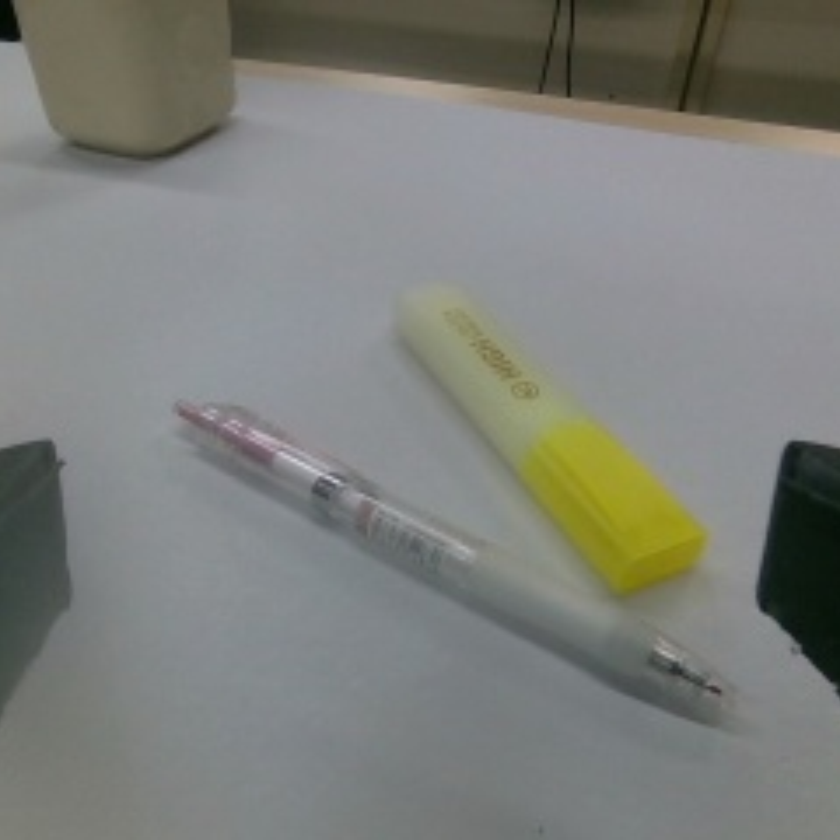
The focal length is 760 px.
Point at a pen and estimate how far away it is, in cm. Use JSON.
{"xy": [582, 624], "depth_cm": 15.3}
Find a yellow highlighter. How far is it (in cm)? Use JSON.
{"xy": [635, 530], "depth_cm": 16.3}
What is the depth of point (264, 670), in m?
0.15
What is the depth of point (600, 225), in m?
0.30
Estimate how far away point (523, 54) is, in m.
1.40
